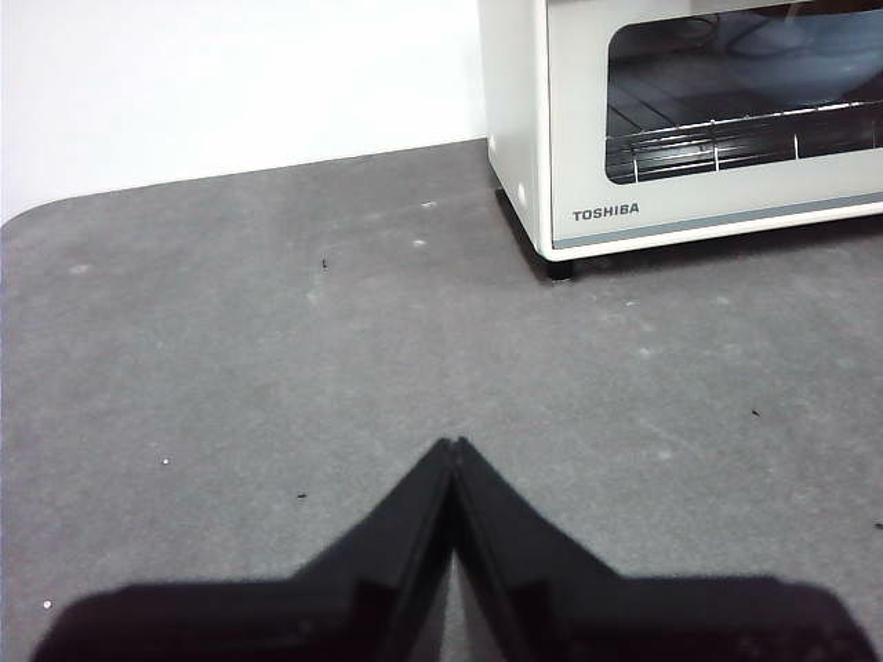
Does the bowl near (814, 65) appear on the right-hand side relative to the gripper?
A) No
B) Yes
B
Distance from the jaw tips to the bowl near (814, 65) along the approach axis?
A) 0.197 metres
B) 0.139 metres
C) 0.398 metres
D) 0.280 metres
D
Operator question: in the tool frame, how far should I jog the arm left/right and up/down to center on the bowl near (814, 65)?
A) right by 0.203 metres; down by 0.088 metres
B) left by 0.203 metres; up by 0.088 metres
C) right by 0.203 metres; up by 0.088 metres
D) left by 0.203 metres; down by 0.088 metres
C
